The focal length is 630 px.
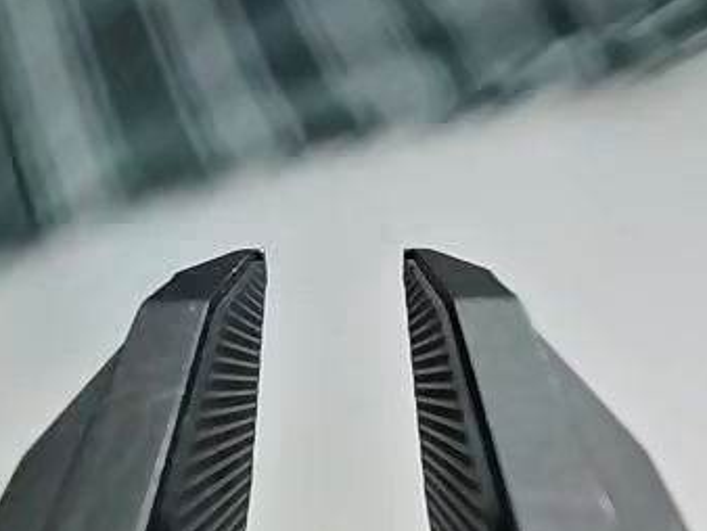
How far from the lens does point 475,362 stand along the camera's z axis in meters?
0.066

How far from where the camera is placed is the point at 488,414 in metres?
0.062

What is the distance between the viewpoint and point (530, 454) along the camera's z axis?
0.195ft

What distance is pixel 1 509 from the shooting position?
59 millimetres

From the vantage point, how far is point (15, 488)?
6.0cm

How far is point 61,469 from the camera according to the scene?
0.060 meters

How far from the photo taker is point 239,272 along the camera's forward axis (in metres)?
0.081

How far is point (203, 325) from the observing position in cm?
6.9

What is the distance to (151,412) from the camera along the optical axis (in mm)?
61
